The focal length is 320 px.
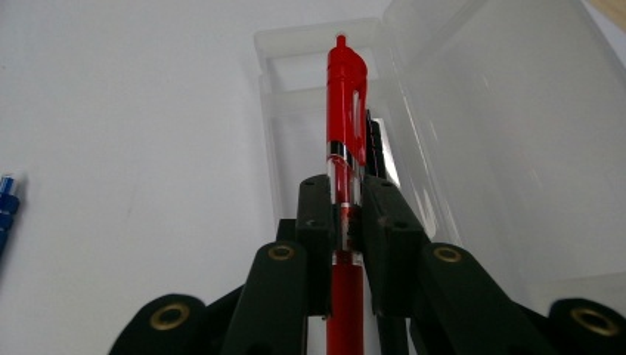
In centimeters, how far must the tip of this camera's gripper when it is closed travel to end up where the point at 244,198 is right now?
6.5

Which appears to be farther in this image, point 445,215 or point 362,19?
point 362,19

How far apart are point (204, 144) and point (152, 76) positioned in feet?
0.190

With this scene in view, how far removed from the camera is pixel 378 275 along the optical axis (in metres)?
0.074

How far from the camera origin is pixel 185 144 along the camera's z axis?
17.3 centimetres

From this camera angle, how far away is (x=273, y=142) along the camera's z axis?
172 millimetres

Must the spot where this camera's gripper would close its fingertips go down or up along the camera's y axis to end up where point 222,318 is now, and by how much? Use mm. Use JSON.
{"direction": "down", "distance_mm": 21}

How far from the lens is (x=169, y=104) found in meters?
0.182

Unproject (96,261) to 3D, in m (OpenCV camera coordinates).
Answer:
(-0.102, 0.040, 0.150)

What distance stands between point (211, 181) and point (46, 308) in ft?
0.299

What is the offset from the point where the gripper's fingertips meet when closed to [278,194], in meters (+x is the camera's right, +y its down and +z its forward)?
(-0.026, 0.002, 0.049)

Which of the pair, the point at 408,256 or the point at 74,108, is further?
the point at 74,108

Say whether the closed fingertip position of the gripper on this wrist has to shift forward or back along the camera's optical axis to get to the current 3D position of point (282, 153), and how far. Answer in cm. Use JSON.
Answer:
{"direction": "forward", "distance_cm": 5.8}

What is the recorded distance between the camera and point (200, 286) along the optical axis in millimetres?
146

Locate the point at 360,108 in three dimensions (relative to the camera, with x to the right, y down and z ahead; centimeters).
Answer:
(1.7, -2.4, 11.1)

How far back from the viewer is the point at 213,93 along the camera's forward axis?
184 mm

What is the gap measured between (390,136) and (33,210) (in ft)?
0.611

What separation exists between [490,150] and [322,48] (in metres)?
0.112

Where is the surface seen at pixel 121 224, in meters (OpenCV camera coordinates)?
(-0.094, 0.023, 0.157)

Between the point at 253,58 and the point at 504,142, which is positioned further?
the point at 253,58

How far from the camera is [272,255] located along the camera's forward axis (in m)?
0.068

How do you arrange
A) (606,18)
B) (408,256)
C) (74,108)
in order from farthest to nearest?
1. (606,18)
2. (74,108)
3. (408,256)

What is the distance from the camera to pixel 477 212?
15.8 centimetres

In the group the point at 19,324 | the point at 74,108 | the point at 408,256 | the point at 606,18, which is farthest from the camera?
the point at 606,18

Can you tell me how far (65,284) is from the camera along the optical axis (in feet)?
0.481

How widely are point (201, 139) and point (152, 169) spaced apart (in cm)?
2.9

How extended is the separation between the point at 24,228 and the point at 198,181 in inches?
3.40
